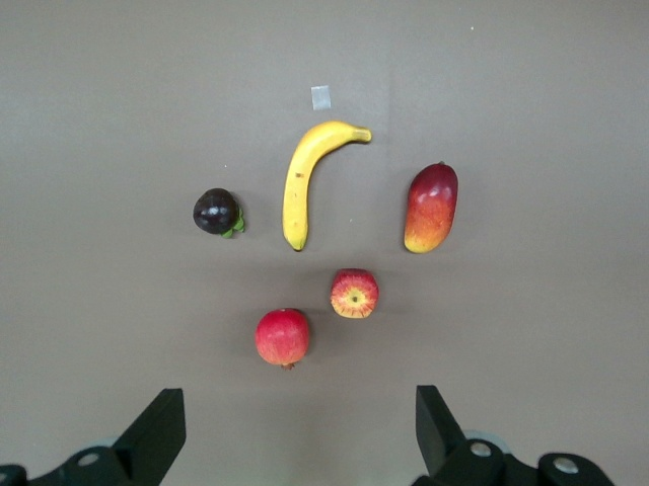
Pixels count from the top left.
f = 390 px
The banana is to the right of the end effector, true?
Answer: yes
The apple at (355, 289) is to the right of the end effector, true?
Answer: yes
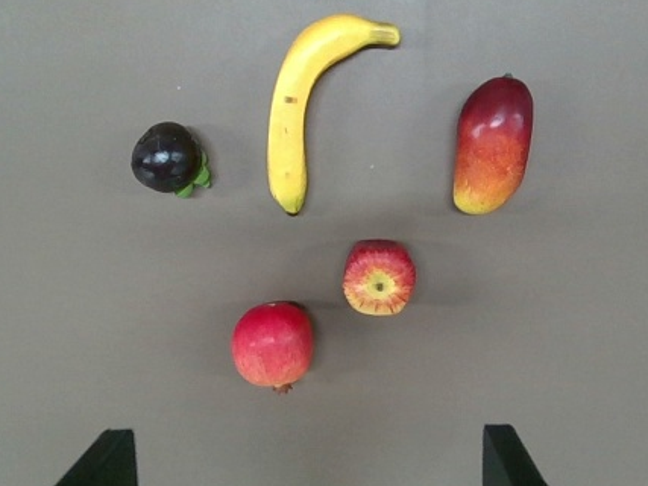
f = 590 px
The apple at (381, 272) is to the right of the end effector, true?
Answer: yes
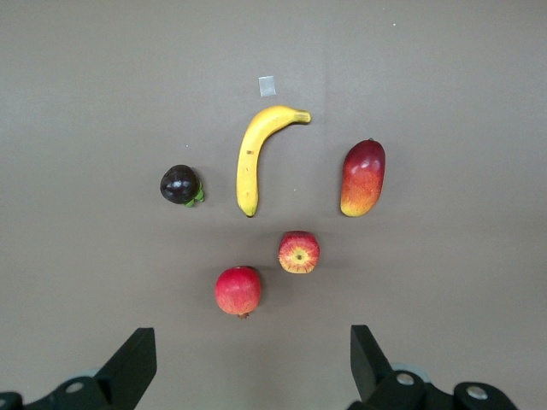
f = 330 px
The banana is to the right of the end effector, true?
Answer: yes
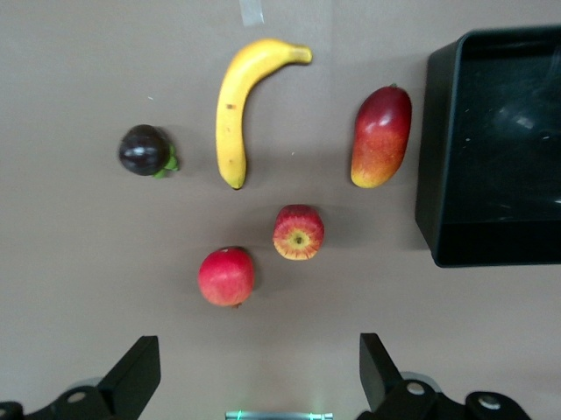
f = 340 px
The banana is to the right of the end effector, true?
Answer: no
